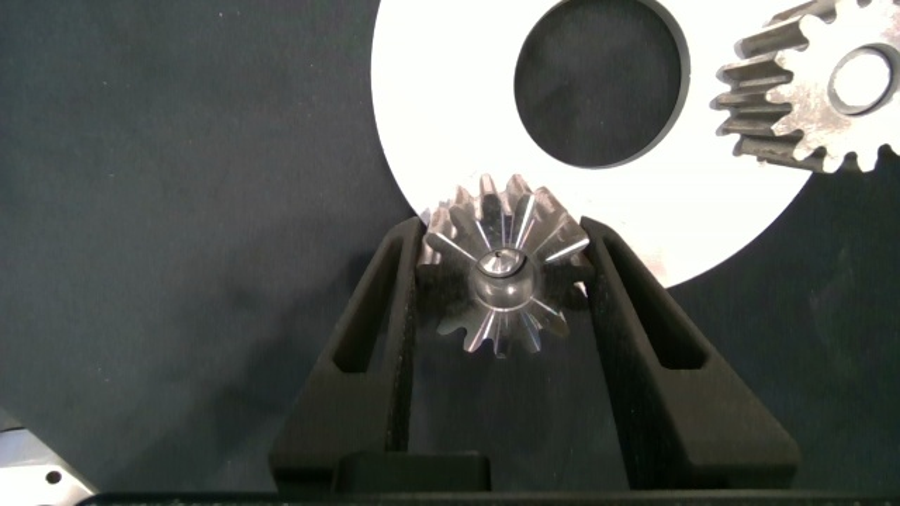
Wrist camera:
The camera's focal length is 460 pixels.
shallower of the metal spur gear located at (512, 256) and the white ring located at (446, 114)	the metal spur gear
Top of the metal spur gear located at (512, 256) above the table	6 centimetres
